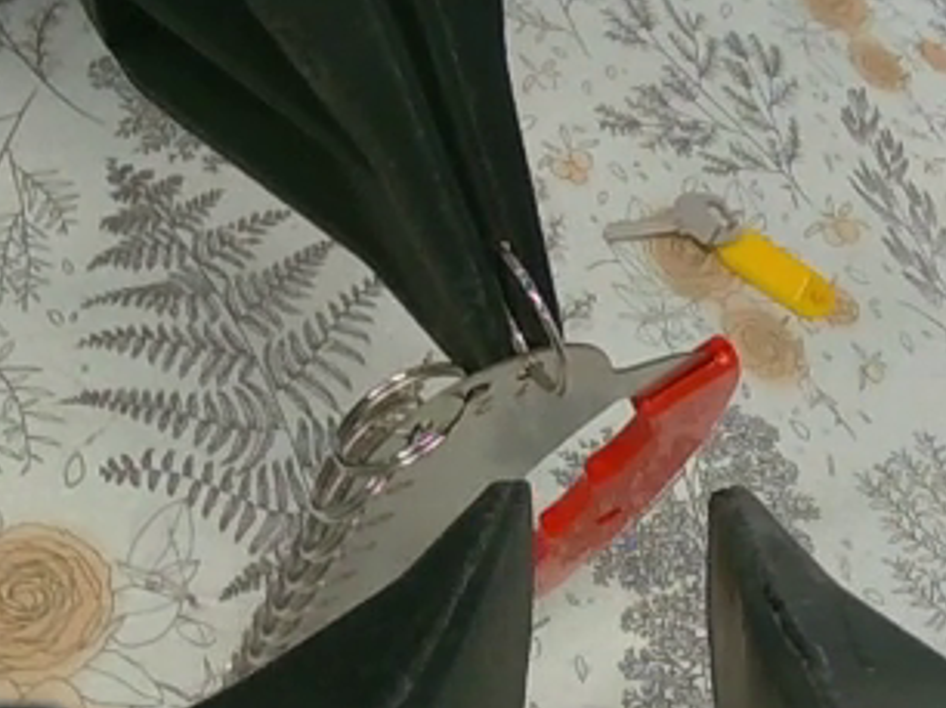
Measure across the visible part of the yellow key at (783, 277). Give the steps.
Physical size ≈ 4.4 cm
Edges: (731, 242), (833, 311)
Apparent size = √((833 − 731)² + (311 − 242)²) = 123 px
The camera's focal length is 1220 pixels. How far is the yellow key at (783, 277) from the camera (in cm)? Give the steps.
Depth = focal length × physical size ÷ apparent size = 1220 × 4.4 ÷ 123 = 43.6 cm
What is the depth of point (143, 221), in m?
0.347
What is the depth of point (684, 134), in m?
0.453
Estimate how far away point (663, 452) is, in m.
0.225
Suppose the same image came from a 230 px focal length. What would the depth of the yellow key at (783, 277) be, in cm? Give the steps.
Depth = focal length × physical size ÷ apparent size = 230 × 4.4 ÷ 123 = 8.2 cm
